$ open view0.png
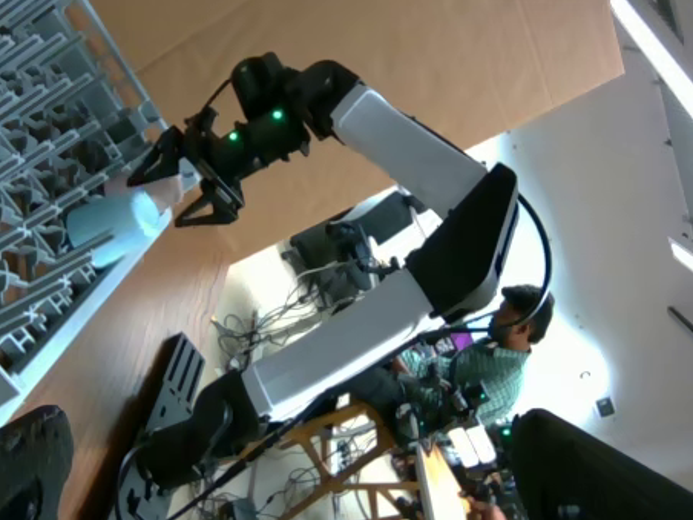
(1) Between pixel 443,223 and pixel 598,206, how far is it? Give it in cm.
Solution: 357.5 centimeters
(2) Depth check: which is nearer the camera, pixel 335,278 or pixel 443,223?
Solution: pixel 443,223
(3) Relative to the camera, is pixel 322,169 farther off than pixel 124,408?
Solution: yes
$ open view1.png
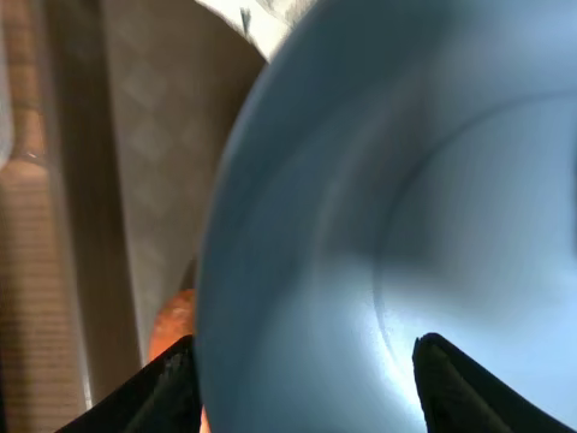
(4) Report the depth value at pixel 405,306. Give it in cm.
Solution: 12.4 centimeters
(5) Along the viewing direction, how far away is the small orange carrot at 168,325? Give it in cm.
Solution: 11.4 centimeters
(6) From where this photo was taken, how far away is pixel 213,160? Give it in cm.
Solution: 13.1 centimeters
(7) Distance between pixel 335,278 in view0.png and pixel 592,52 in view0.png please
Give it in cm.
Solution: 260.5 centimeters
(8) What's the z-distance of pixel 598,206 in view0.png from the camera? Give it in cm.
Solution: 360.6 centimeters
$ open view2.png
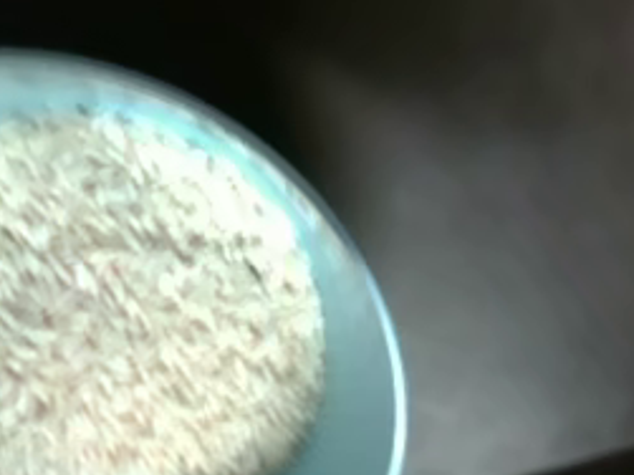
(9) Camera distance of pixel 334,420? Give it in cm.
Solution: 16.3 centimeters
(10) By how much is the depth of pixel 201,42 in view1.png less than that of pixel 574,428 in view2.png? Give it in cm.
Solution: 6.0 centimeters
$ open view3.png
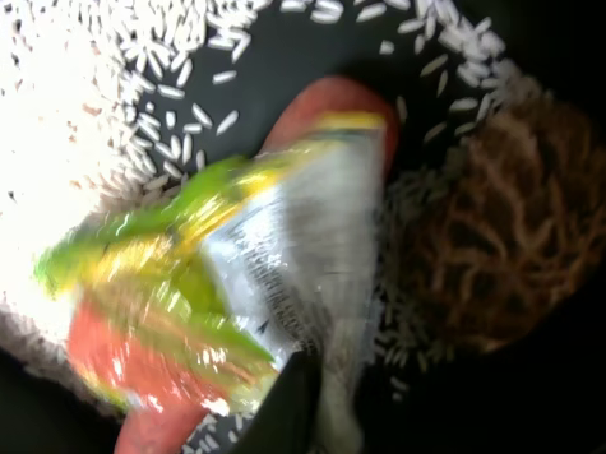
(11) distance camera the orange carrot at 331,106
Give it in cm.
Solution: 8.8 centimeters
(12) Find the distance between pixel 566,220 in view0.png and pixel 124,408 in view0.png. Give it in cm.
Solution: 359.4 centimeters
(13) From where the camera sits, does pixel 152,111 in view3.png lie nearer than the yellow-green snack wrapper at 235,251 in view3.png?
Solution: no
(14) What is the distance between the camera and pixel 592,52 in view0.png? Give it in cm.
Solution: 87.9 centimeters
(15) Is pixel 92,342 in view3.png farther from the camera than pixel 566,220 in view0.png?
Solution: no
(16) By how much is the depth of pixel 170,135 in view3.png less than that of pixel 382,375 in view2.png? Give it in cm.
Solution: 2.5 centimeters
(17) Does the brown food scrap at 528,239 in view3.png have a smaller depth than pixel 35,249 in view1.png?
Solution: yes
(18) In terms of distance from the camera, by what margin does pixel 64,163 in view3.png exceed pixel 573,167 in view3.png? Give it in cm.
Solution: 4.0 centimeters
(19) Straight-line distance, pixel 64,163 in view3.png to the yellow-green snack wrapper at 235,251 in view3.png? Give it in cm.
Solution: 6.5 centimeters
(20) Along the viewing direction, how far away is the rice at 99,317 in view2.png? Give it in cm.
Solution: 16.3 centimeters
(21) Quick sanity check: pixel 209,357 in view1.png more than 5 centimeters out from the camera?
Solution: yes
